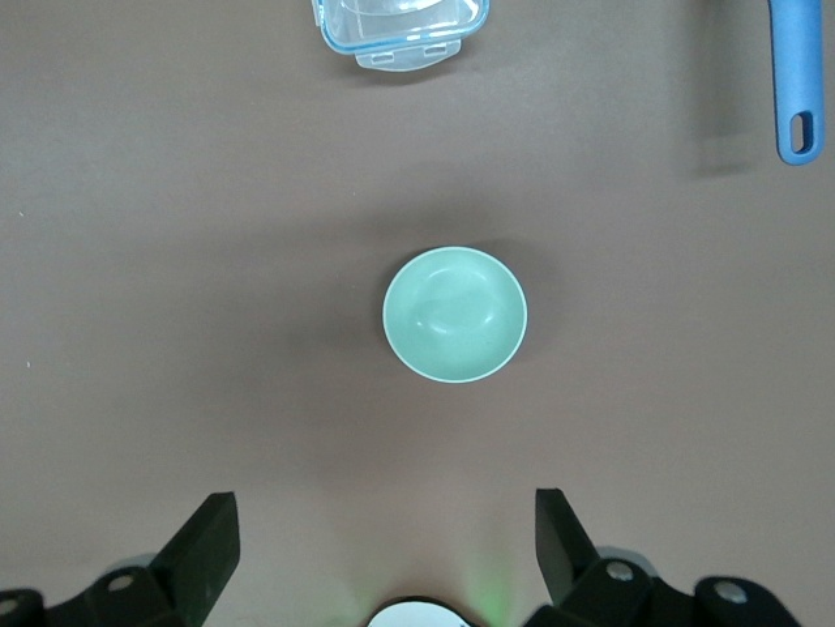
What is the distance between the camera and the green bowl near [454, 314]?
0.514 m
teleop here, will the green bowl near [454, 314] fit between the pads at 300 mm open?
Yes
